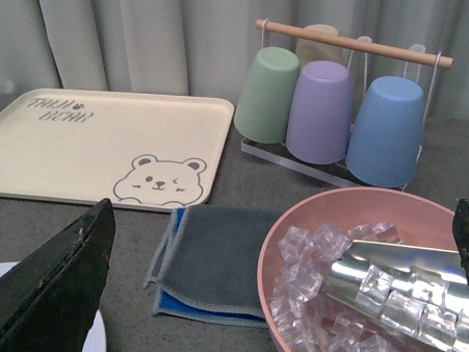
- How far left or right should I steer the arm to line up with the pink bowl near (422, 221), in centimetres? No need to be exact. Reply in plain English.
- Measured left/right from the fingertips, the pink bowl near (422, 221) sits 15 cm right.
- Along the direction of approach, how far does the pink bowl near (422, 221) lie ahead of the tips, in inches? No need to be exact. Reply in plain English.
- The remaining forward travel before the fingers are even with the pink bowl near (422, 221) is 8 in.
